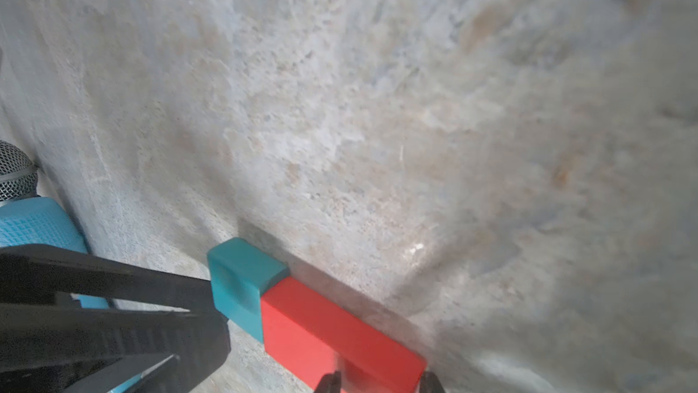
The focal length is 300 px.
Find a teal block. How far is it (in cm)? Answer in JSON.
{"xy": [245, 271], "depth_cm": 11.1}
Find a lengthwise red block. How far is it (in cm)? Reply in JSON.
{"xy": [320, 340], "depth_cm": 9.7}
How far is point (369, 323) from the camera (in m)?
0.109
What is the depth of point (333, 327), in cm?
10.1
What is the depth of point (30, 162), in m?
0.271
